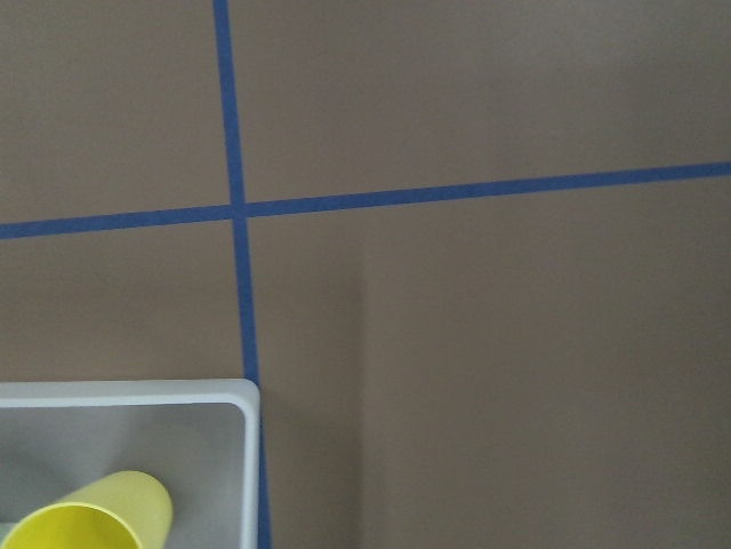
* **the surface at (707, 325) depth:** 39.1 cm
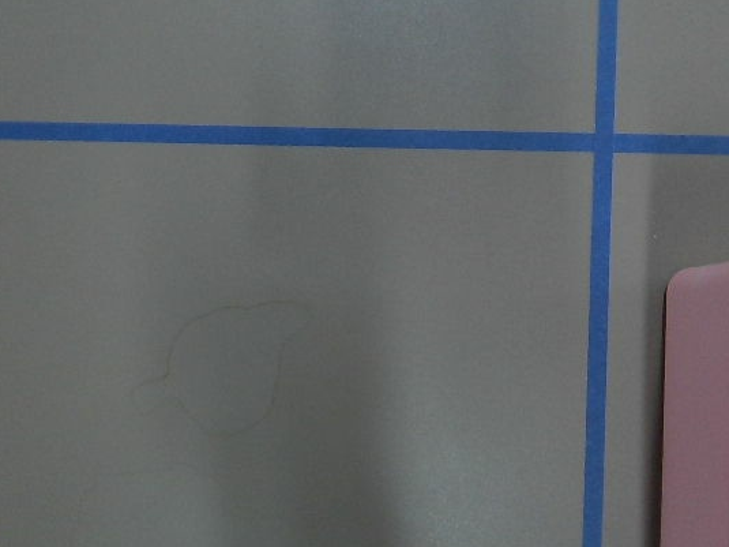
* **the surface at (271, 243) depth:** 33.8 cm
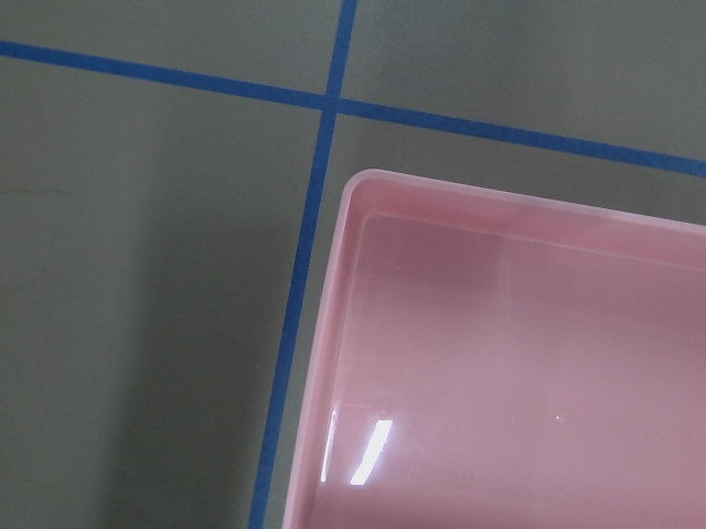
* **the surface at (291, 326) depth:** 33.9 cm
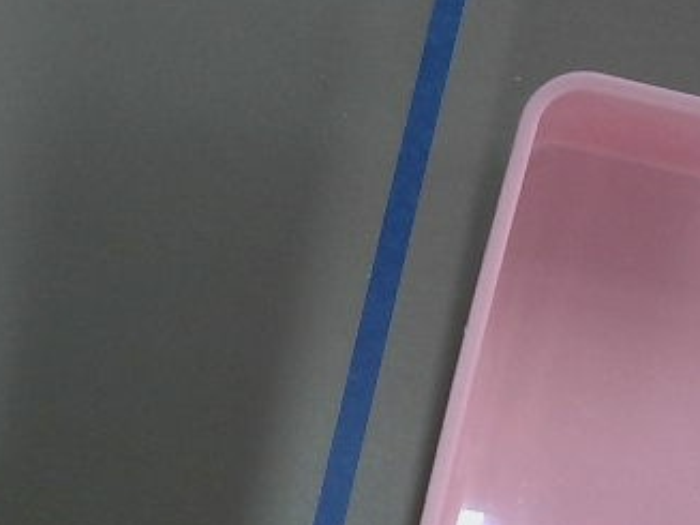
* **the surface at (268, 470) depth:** 33.7 cm
